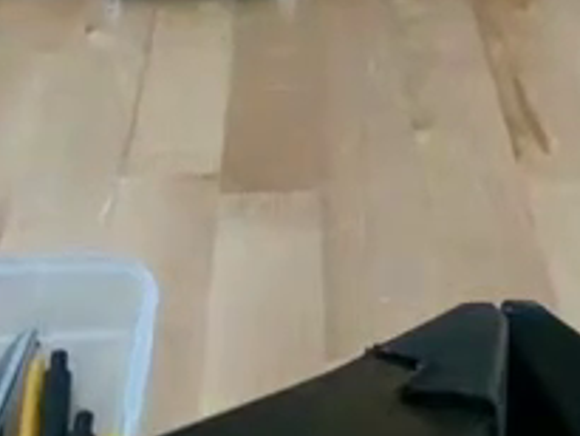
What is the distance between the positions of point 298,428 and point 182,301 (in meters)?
0.315

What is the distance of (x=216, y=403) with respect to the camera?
0.342 meters

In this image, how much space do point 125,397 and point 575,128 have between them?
25.8 cm

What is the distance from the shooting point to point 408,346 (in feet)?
0.296

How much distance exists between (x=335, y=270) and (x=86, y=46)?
22.1cm

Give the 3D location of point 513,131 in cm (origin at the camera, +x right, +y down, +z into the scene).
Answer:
(11.2, -4.3, 44.5)

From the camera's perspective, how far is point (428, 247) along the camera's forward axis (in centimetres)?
39.1

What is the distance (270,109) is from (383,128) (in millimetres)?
60

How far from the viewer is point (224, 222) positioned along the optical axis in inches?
16.18

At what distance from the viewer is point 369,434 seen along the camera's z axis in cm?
7.0

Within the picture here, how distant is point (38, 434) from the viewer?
1.071ft

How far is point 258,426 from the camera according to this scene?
67 millimetres

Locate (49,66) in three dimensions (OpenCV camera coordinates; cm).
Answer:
(-12.7, -8.2, 50.6)

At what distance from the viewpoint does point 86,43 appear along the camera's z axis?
521 mm

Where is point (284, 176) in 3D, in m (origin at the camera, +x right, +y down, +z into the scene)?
(-0.001, -0.019, 0.431)

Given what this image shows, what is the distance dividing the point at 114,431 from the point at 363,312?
4.12 inches

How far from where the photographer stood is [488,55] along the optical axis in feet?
1.625

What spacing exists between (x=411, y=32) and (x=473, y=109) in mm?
79
